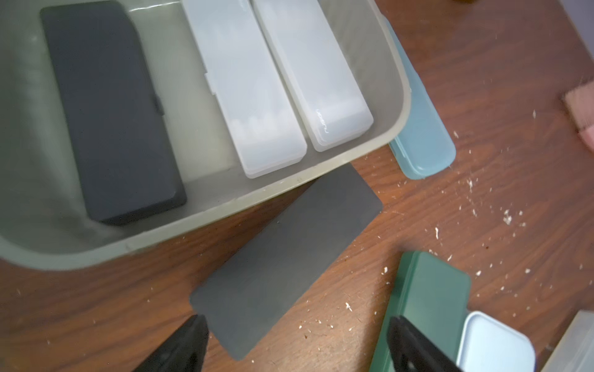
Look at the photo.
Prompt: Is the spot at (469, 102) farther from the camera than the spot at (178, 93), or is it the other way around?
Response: The spot at (469, 102).

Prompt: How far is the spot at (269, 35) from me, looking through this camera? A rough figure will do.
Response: 23 centimeters.

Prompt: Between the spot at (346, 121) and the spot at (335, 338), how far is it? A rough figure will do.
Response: 21 centimeters.

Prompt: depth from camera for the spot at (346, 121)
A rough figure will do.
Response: 23 centimeters.

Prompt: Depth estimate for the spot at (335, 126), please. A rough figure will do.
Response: 23 centimeters.

